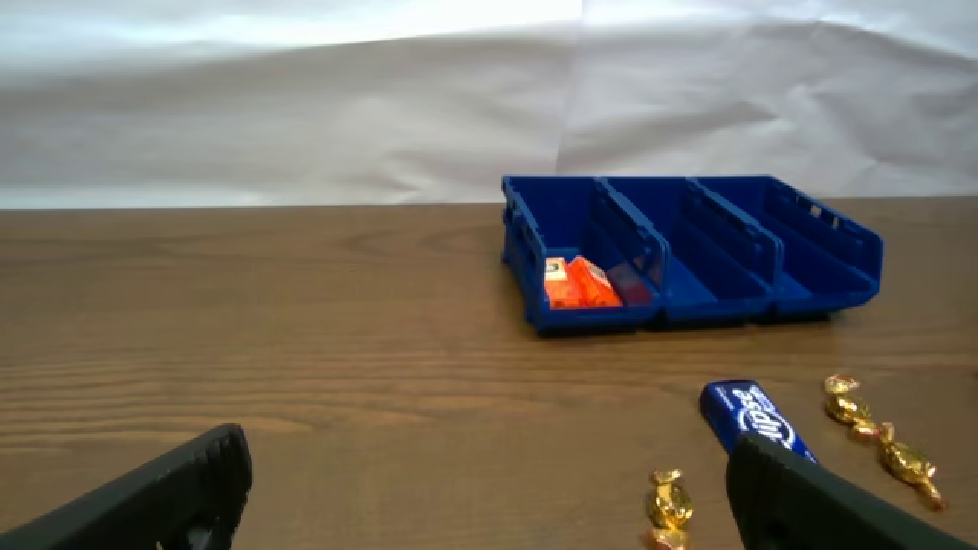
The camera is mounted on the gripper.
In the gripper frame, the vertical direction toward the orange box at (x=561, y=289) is down.
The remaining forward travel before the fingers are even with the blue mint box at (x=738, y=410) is 0.180 meters.
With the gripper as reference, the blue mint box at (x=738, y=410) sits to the right.
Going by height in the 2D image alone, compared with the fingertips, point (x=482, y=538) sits lower.
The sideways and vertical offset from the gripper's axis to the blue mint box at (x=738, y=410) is 0.153 meters right and 0.140 meters down.
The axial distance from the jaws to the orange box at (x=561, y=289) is 0.293 meters.
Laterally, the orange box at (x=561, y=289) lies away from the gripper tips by 0.049 meters right.
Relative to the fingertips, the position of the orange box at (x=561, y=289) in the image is higher.
